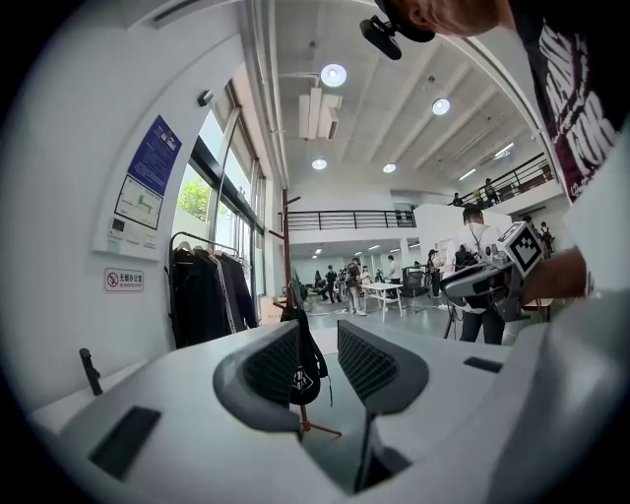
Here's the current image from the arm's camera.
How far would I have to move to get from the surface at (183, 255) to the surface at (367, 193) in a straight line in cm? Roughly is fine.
636 cm
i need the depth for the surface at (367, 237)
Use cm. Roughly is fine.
568 cm
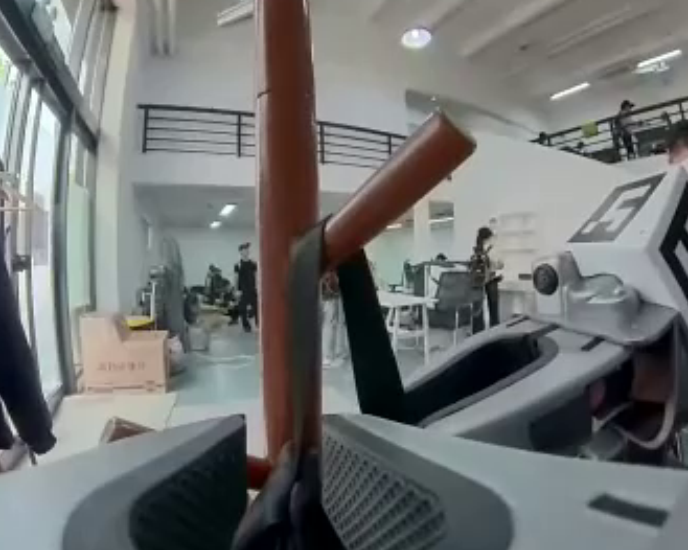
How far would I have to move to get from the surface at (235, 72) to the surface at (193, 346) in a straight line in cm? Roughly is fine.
428 cm
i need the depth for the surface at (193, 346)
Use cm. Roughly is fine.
364 cm
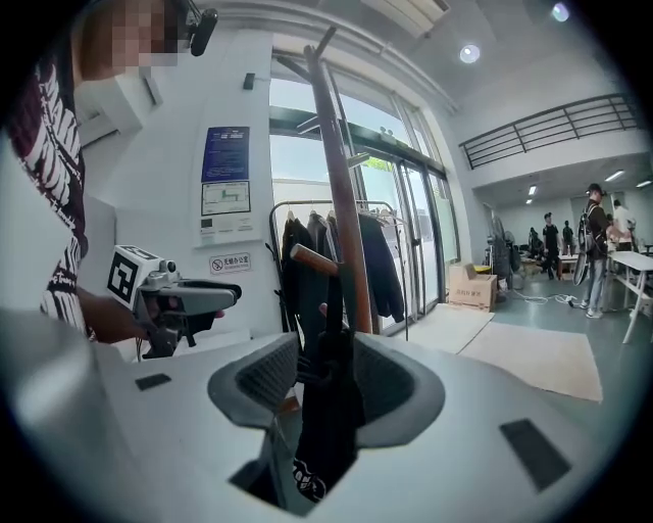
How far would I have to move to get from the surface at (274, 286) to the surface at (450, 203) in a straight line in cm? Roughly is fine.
373 cm
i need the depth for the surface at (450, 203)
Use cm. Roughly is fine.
268 cm
